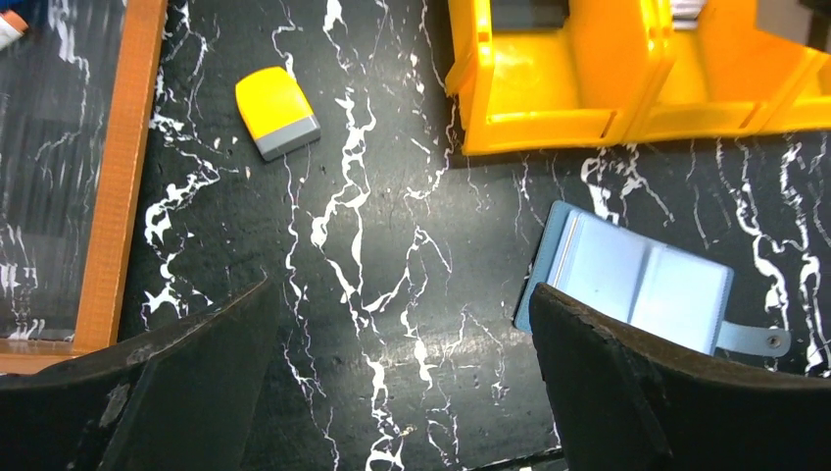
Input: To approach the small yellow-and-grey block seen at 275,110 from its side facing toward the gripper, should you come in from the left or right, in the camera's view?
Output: Right
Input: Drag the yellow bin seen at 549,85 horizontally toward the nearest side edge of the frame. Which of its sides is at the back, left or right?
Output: Left
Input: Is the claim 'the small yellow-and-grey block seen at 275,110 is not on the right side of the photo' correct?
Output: Yes
